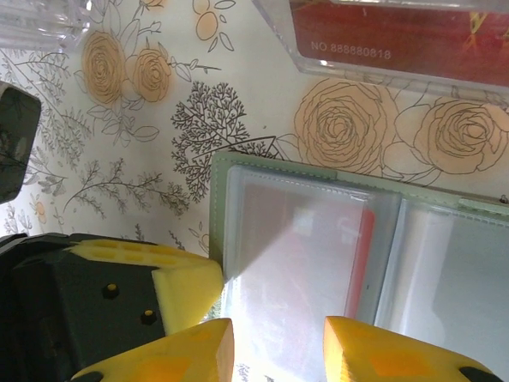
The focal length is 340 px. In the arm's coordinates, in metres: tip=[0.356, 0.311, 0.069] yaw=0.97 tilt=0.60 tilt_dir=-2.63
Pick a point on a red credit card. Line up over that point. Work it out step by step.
Red credit card: at (496, 49)
Spot straight below the gripper: (335, 280)
Offset right in the picture ~ 0.046 m
Offset up in the picture ~ 0.075 m
Picture right, in the arm's axes = (cos(yaw), sin(yaw)) = (cos(0.97), sin(0.97)) = (0.565, 0.825)
Picture up, in the arm's axes = (-sin(yaw), cos(yaw)) = (-0.825, 0.565)
Move = offset right * picture right + offset up * picture up = 0.046 * (0.565, 0.825) + 0.075 * (-0.825, 0.565) = (-0.036, 0.080) m
New position = tip + move = (0.356, 0.311) + (-0.036, 0.080) = (0.320, 0.391) m
Distance to move = sqrt((-0.036)**2 + 0.080**2) = 0.088 m
Lined up to begin with (within 0.02 m)? 0.088 >= 0.02, so no
